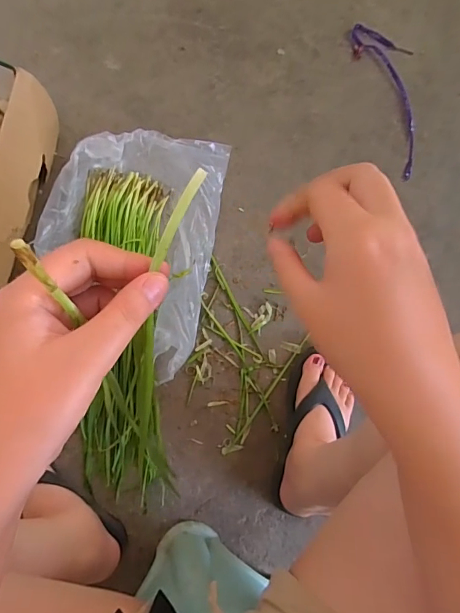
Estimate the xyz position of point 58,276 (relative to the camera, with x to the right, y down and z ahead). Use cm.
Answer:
(-8.2, -1.5, 20.1)

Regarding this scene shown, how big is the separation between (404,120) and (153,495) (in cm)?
74.5

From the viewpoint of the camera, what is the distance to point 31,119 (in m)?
0.545

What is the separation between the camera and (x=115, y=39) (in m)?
0.700

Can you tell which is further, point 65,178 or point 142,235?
point 142,235

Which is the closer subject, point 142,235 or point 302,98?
point 142,235

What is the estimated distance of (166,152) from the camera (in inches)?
25.28

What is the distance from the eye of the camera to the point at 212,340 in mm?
652

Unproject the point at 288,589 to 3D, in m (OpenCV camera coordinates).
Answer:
(0.051, 0.251, 0.371)

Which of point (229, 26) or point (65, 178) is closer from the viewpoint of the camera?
point (65, 178)

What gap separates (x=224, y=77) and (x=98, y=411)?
582 mm

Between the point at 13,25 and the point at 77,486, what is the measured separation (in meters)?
0.721

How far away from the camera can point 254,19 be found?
743 mm

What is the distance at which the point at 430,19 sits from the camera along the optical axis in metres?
0.781

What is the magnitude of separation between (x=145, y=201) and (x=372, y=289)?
530mm

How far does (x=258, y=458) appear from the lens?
631mm

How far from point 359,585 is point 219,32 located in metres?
0.811

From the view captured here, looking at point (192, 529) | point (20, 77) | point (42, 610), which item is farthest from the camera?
point (192, 529)

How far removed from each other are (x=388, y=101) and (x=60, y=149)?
22.45 inches

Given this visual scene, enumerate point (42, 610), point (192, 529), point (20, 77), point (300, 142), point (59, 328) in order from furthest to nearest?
point (300, 142)
point (192, 529)
point (20, 77)
point (42, 610)
point (59, 328)

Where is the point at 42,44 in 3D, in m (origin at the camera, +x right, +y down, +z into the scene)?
(-0.299, -0.419, 0.671)

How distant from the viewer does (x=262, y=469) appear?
0.627m

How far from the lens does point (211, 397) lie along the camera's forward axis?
2.096ft
